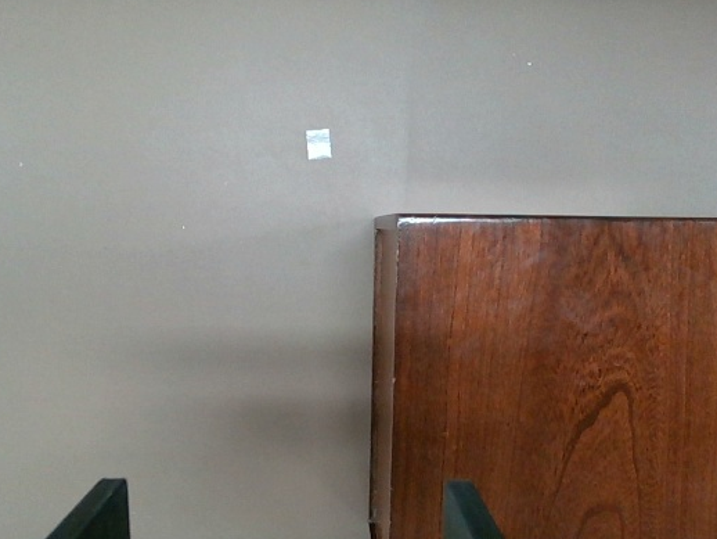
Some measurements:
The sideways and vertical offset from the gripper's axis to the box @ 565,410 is 17.9cm to the right and 3.9cm down.
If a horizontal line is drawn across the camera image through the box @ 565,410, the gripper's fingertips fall below it.
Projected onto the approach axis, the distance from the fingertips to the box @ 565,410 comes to 20.2cm.
